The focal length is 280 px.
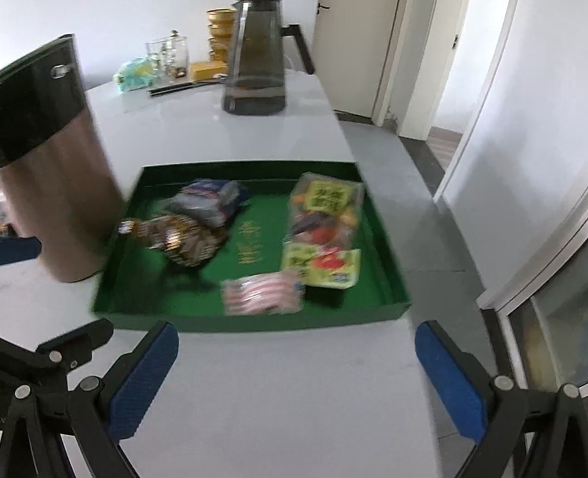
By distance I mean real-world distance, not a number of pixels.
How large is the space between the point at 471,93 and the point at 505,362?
85.99 inches

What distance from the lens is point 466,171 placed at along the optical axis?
131.1 cm

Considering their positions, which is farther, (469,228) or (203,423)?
(469,228)

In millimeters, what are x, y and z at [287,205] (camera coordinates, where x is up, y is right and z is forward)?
(42, -8, 356)

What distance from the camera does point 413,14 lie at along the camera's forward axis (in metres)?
1.492

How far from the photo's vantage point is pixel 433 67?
66.23 inches

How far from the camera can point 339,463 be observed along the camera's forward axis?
6.87 inches

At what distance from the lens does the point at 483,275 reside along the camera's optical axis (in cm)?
117.7

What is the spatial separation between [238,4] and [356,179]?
39.7 cm

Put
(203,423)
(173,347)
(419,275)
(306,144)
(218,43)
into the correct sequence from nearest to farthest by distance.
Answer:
(173,347)
(203,423)
(306,144)
(218,43)
(419,275)

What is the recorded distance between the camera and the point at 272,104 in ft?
1.706

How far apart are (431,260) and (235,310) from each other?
1.326 meters

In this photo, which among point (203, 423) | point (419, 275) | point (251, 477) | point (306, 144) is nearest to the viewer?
point (251, 477)

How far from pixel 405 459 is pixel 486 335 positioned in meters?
1.237

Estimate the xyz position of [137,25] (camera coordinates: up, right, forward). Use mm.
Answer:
(736, -541, 645)

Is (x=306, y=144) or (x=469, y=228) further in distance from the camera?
(x=469, y=228)

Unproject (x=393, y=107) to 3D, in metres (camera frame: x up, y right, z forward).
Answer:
(1.141, 0.856, 2.146)

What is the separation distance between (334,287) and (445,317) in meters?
1.102

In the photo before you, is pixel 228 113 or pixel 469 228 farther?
pixel 469 228

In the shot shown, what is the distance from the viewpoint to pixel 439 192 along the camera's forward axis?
1590 mm

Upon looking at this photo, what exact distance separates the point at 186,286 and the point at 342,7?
227.2 cm

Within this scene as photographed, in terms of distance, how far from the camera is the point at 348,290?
28.3cm

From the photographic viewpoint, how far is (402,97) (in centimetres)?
199.9
